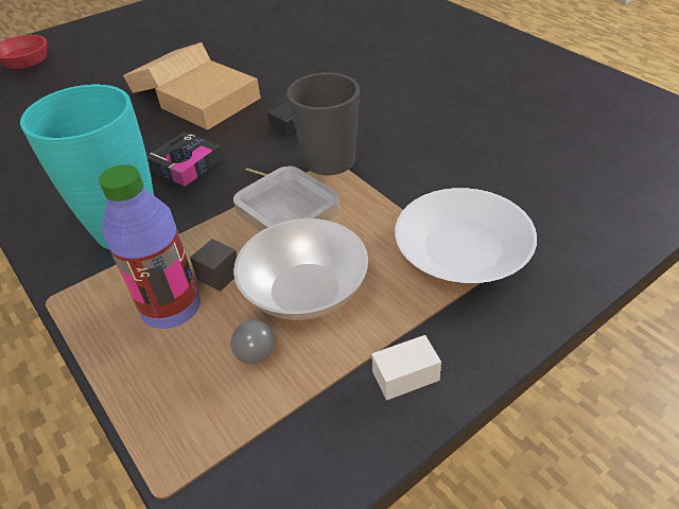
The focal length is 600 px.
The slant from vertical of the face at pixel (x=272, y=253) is 39 degrees.
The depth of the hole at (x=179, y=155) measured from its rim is 0.6 inches.
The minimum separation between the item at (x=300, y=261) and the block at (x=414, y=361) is 2.1 inches.
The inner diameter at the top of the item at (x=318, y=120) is 2.8 inches.
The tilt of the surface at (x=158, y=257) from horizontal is 90 degrees.
